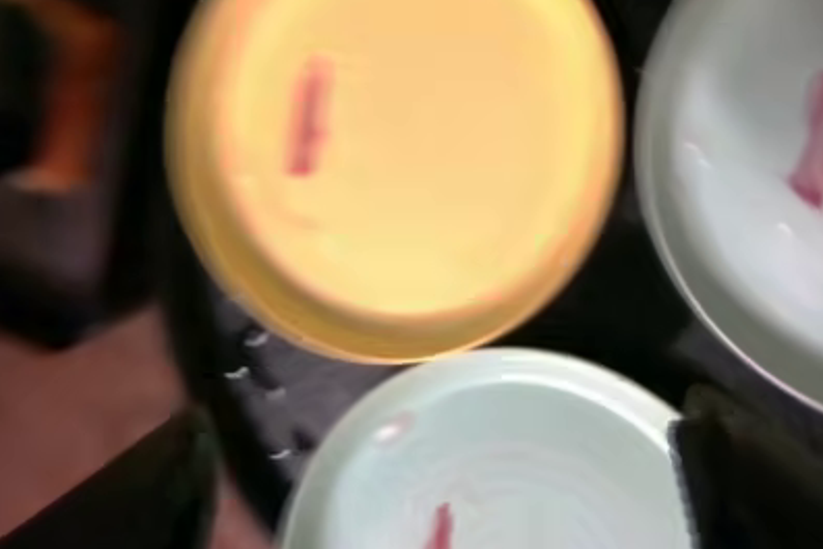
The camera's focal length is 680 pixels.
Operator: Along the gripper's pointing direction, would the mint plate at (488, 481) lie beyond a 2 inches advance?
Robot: yes
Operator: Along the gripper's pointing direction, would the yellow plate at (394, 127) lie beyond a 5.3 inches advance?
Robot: yes
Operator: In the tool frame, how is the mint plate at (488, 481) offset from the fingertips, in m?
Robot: right by 0.023 meters / down by 0.138 meters / forward by 0.125 meters
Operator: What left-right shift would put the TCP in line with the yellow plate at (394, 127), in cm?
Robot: left by 1.6 centimeters
